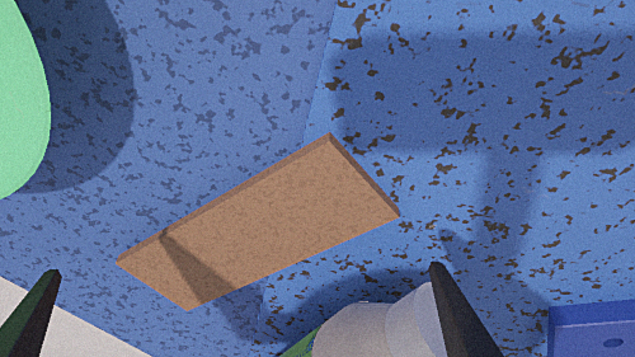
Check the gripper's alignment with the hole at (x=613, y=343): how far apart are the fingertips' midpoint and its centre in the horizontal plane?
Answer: 13.5 centimetres
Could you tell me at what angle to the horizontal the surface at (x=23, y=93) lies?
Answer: 42°
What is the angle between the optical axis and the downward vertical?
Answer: 42°
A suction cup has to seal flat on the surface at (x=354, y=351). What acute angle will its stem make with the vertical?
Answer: 78°
